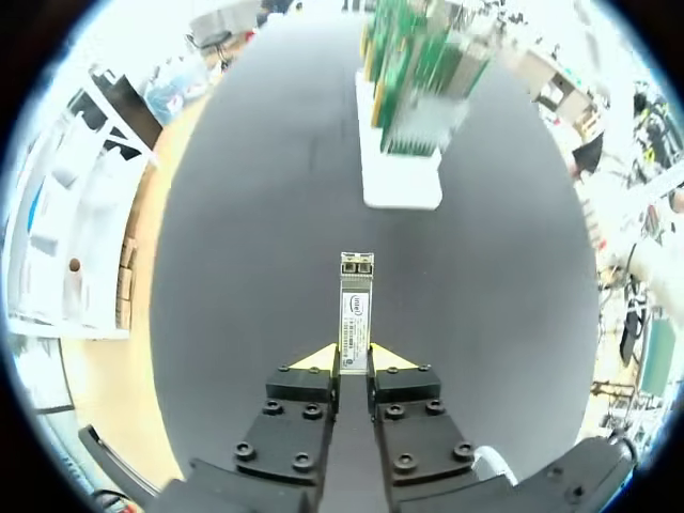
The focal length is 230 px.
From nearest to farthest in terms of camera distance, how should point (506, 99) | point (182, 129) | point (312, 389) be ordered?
1. point (312, 389)
2. point (182, 129)
3. point (506, 99)

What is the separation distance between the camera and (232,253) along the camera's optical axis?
0.640 feet

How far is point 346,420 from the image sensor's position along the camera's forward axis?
170 mm

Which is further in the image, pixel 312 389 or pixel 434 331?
pixel 434 331

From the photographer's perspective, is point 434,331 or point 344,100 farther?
point 344,100

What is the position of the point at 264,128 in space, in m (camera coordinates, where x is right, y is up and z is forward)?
(-0.108, 0.162, 0.226)

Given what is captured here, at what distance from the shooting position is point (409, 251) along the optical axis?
0.208 m

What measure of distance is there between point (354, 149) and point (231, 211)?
0.147 metres

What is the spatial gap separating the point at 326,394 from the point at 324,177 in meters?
0.196

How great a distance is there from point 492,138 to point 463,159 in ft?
0.306

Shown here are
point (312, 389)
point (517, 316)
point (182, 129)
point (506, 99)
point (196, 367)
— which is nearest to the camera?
point (312, 389)

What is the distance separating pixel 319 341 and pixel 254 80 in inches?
15.20

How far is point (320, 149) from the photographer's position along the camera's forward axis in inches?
8.82

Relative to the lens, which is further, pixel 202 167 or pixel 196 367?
pixel 202 167

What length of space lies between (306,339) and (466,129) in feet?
1.090

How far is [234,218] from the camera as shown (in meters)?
0.202

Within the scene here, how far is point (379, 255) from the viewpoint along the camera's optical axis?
20.5 centimetres

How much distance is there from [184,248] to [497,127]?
46.8 centimetres

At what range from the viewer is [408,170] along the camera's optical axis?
22.1 centimetres

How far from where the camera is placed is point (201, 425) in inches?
5.93

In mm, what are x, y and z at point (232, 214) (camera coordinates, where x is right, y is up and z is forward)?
(-122, 48, 203)

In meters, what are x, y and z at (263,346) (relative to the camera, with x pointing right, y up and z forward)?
(-0.080, -0.077, 0.180)

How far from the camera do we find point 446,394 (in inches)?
7.10
